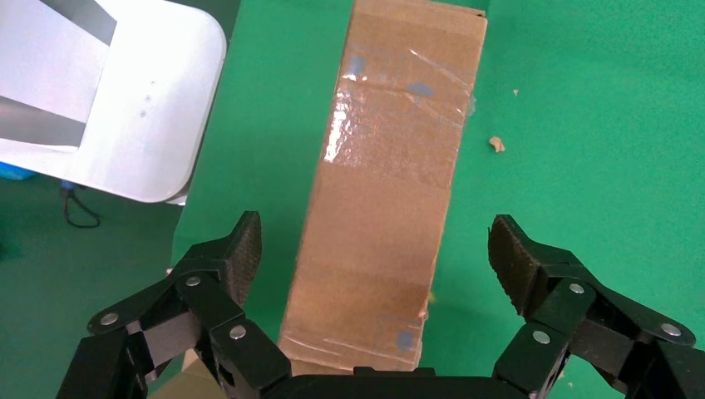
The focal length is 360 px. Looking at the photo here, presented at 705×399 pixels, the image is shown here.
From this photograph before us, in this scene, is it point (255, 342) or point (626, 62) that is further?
point (626, 62)

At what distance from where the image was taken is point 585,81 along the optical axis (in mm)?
353

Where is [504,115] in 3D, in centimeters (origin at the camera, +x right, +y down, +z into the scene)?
(14.9, -8.7, 36.0)

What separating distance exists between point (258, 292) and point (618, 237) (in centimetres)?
36.1

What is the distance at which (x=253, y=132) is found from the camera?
0.390m

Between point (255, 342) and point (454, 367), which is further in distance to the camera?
point (454, 367)

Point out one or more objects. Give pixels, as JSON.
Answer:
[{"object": "taped box", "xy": [390, 165]}]

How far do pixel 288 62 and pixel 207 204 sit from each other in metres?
0.177

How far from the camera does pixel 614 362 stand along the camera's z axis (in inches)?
3.82

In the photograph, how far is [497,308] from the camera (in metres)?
0.353

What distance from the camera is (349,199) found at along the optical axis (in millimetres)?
143

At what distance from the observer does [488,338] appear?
0.353 meters

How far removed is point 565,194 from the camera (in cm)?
35.0

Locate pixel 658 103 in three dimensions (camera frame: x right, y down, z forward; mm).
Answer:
(291, -96, 345)

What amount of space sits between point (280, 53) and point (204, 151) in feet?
0.444

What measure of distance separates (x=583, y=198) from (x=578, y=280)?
0.951 ft

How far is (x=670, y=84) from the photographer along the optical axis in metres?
0.344

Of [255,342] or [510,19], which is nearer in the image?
[255,342]
